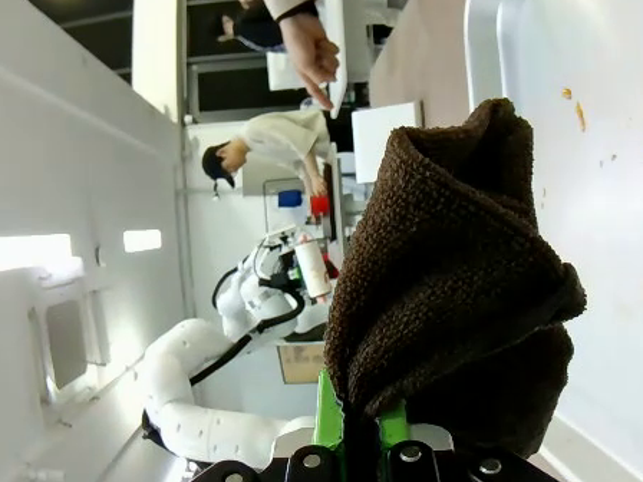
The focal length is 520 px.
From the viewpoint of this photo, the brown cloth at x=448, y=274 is 114mm away.
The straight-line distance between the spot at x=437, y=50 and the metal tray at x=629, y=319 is 447mm.
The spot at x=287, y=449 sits 111mm from the camera.
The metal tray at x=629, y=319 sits 255mm from the camera.
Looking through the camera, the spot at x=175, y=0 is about 5556mm away.
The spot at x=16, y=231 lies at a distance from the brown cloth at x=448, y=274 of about 2954mm.
